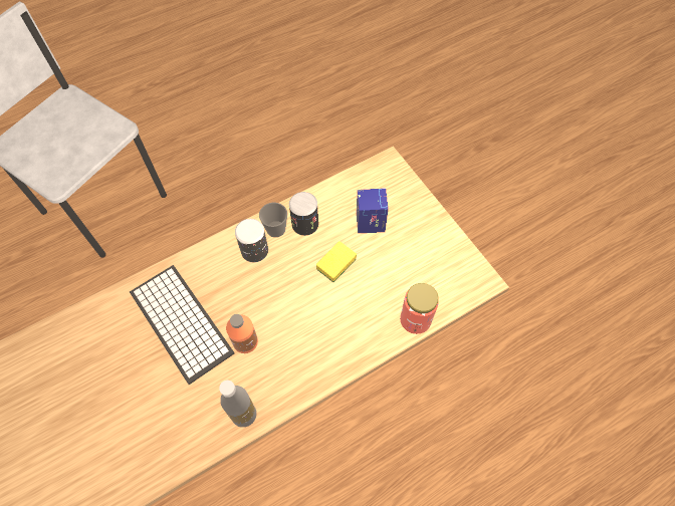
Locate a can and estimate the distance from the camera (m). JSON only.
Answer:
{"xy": [251, 240], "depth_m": 1.445}

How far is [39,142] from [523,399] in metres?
2.09

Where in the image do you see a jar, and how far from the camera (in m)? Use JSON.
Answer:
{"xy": [419, 308], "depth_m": 1.321}

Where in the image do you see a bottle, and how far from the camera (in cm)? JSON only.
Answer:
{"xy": [242, 333], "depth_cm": 132.7}

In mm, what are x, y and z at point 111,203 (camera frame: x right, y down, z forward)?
(-1026, -226, 2632)

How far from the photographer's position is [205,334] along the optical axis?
4.679 feet

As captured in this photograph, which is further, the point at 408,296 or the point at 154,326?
the point at 154,326

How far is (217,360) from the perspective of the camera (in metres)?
1.40

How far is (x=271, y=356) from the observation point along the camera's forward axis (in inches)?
55.76

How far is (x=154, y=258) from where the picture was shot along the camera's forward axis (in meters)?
2.50

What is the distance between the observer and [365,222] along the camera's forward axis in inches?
60.23

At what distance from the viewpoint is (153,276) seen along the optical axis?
59.89 inches

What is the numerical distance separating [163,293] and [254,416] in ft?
1.32

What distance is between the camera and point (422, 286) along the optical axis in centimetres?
134.7

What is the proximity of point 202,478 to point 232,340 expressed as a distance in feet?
3.17

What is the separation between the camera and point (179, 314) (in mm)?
1452

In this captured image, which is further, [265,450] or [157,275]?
[265,450]

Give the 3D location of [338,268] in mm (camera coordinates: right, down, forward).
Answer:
(2, 40, 1496)

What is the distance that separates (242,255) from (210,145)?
4.632 ft
